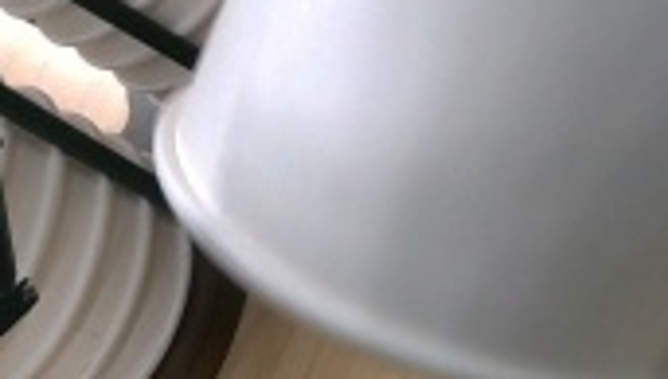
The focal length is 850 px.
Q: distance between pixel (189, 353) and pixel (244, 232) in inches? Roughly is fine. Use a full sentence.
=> The straight-line distance between pixel (189, 353) and pixel (244, 232) is 5 inches.
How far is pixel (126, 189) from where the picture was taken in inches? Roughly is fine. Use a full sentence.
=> Pixel (126, 189) has a depth from the camera of 9 inches.
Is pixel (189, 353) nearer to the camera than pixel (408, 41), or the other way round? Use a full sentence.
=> Out of pixel (408, 41) and pixel (189, 353), closest to the camera is pixel (408, 41).
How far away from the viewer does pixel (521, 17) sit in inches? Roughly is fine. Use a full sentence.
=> Measured from the camera, pixel (521, 17) is 3 inches away.
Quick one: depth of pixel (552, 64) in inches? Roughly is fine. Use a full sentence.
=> The camera is separated from pixel (552, 64) by 3 inches.
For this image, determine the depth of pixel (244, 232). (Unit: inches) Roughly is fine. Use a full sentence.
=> Pixel (244, 232) sits 4 inches from the camera.
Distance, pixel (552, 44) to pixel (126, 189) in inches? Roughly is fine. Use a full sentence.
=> The vector from pixel (552, 44) to pixel (126, 189) has a length of 6 inches.
